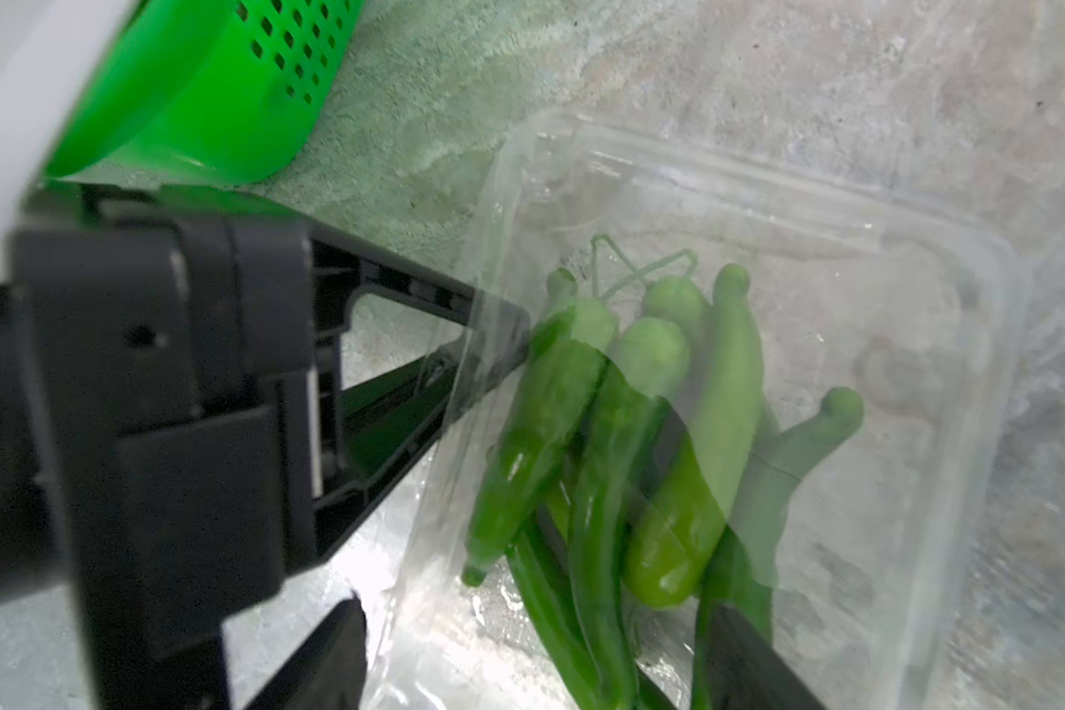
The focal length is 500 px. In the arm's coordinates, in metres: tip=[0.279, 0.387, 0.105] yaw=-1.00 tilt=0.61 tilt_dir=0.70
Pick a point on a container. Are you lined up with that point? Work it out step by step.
Container: pixel (889, 290)
Where the gripper would land if lowered vertically: (560, 565)
Error right in the picture ≈ 0.118 m
Error up in the picture ≈ 0.080 m
Picture right, in the arm's axes = (cos(yaw), sin(yaw)) = (cos(-1.00), sin(-1.00)) = (0.540, -0.841)
Picture up, in the arm's axes = (-sin(yaw), cos(yaw)) = (0.841, 0.540)
Move = error right × picture right + error up × picture up = 0.118 × (0.540, -0.841) + 0.080 × (0.841, 0.540) = (0.131, -0.056) m
Target = tip + move = (0.279, 0.387) + (0.131, -0.056) = (0.410, 0.331) m
Distance to move = √(0.131² + (-0.056)²) = 0.142 m
Lined up (within 0.02 m)? 0.142 ≥ 0.02, so no
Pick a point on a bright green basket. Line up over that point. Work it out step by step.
Bright green basket: pixel (210, 85)
Where the gripper would land if lowered vertically: (560, 565)
Error right in the picture ≈ -0.098 m
Error up in the picture ≈ 0.123 m
Picture right, in the arm's axes = (cos(yaw), sin(yaw)) = (cos(-1.00), sin(-1.00)) = (0.540, -0.841)
Picture up, in the arm's axes = (-sin(yaw), cos(yaw)) = (0.841, 0.540)
Move = error right × picture right + error up × picture up = -0.098 × (0.540, -0.841) + 0.123 × (0.841, 0.540) = (0.051, 0.149) m
Target = tip + move = (0.279, 0.387) + (0.051, 0.149) = (0.330, 0.536) m
Distance to move = √(0.051² + 0.149²) = 0.157 m
Lined up to begin with (within 0.02 m)? 0.157 ≥ 0.02, so no
